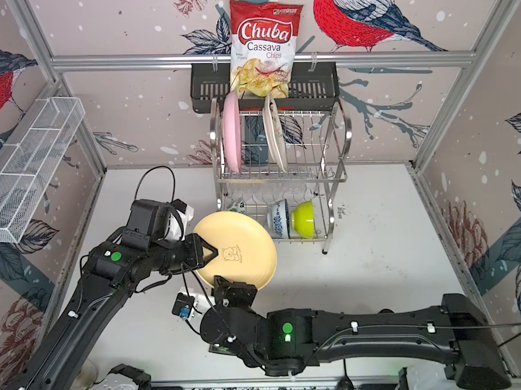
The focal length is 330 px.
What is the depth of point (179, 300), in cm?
56.4
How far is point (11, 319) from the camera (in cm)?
80.5
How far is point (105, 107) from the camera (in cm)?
109.3
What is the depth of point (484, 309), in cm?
93.8
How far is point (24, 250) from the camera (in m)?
0.87
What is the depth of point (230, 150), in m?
0.73
